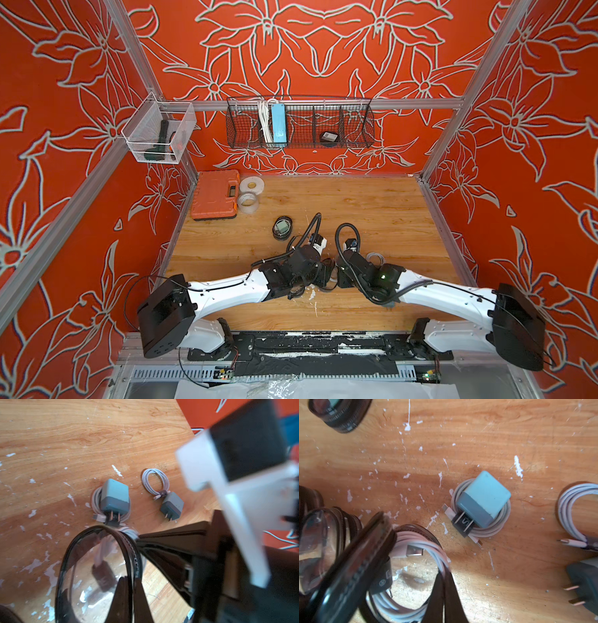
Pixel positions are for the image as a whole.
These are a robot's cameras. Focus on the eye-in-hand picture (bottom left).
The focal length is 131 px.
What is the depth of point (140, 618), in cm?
6.2
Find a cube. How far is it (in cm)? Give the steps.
Position in the image: (171, 506)
Edges: (167, 518), (177, 495)
Apparent size = √((177 - 167)² + (518 - 495)²) = 25 px
True size ≈ 5.2 cm
Distance from the camera = focal length × true size / apparent size = 131 × 5.2 / 25 = 27.2 cm
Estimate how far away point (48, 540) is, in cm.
17.4
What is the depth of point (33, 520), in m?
0.172
